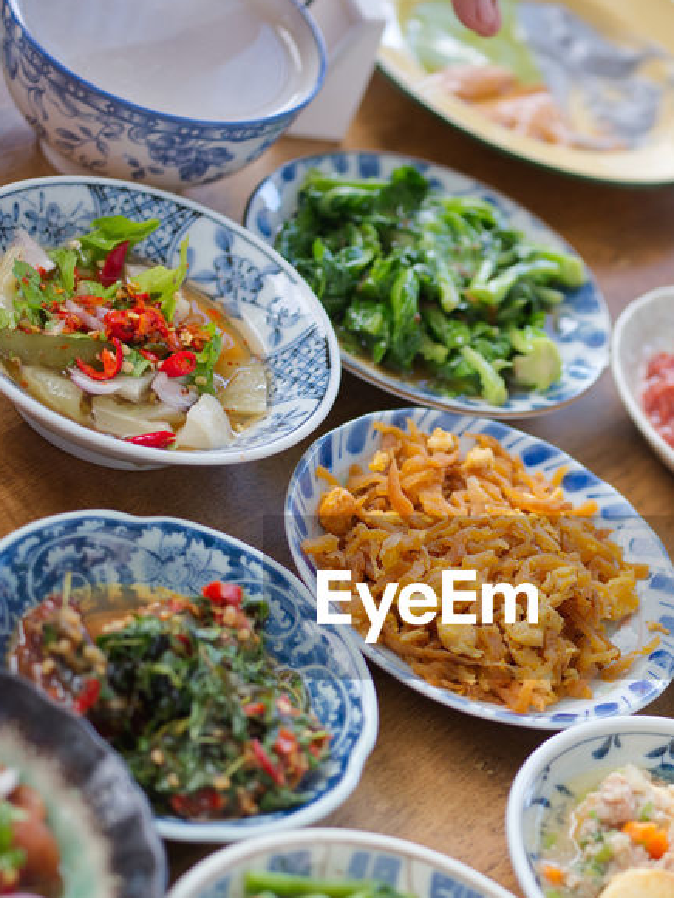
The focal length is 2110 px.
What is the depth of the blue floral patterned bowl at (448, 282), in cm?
78.4
